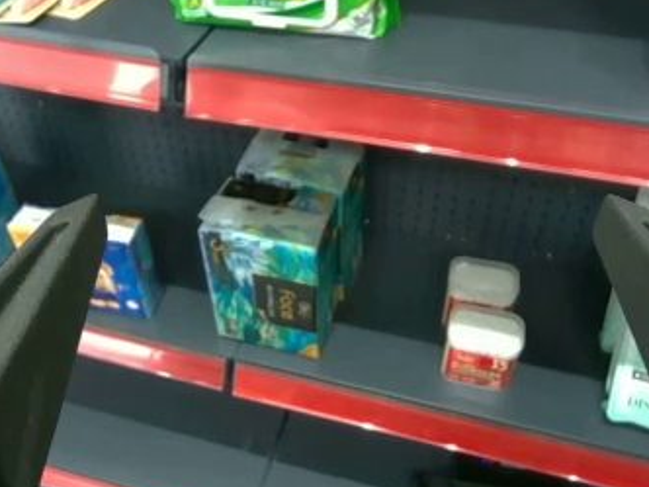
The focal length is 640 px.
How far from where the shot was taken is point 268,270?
691 millimetres

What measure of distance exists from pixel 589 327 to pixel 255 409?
0.566 meters

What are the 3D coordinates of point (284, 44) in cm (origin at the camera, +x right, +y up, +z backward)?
(-3.3, 16.6, -53.4)

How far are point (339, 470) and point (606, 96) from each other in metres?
0.755

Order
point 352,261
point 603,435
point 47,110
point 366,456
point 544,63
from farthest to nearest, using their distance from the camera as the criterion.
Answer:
1. point 366,456
2. point 47,110
3. point 352,261
4. point 603,435
5. point 544,63

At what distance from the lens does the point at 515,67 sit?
0.505 m

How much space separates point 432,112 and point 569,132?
0.097 meters

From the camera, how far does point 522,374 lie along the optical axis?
2.535ft

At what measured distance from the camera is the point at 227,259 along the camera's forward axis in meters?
0.695

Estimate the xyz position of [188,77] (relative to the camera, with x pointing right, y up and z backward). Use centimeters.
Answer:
(-10.8, 13.3, -51.2)

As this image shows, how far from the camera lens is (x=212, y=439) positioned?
1057mm

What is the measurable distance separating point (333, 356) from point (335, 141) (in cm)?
26.1

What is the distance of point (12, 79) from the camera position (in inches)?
21.59

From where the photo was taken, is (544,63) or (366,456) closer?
(544,63)

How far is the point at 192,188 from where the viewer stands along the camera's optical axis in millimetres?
963

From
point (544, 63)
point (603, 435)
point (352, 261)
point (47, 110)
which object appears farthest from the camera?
point (47, 110)

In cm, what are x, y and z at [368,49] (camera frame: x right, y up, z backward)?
(3.7, 15.8, -52.7)

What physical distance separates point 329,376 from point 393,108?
0.380 m

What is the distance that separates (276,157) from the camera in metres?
0.759

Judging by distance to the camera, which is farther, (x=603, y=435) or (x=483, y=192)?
(x=483, y=192)

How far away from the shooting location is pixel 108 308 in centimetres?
80.9

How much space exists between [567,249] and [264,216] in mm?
440

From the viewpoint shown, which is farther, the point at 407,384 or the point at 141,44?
the point at 407,384
